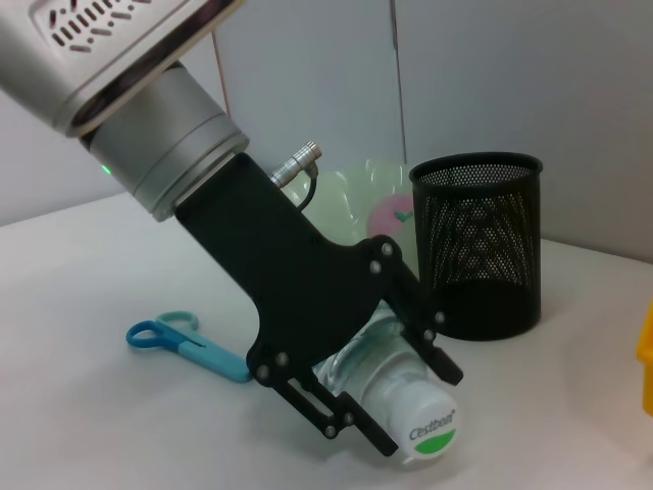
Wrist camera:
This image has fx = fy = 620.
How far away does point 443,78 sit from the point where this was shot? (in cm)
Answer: Roughly 57.5 cm.
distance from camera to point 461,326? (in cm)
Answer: It's 40.4 cm away.
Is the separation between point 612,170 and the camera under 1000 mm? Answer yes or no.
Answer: Yes.
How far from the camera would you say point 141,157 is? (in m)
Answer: Around 0.237 m.
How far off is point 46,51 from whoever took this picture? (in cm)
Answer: Maybe 20.5 cm.
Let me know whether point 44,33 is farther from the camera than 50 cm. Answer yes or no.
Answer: No.
